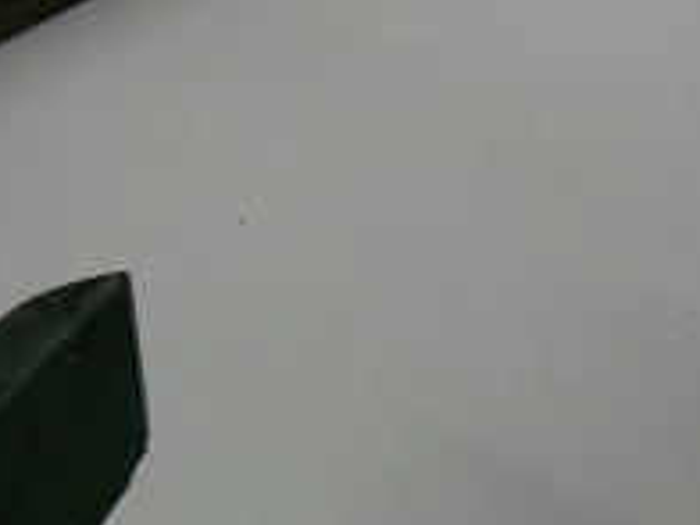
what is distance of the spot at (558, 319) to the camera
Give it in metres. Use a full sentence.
The camera's distance to the spot at (558, 319) comes out to 0.243 meters.
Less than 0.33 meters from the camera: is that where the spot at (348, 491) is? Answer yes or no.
Yes.
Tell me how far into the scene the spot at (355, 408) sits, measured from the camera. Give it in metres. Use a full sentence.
The camera sees the spot at (355, 408) at a depth of 0.232 meters.
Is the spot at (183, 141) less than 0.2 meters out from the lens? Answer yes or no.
No.
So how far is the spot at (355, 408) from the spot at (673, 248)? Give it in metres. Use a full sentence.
Measured in 3D, the distance from the spot at (355, 408) to the spot at (673, 248) is 0.121 meters.
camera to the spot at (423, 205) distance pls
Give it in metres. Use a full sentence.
The camera is separated from the spot at (423, 205) by 0.294 meters.
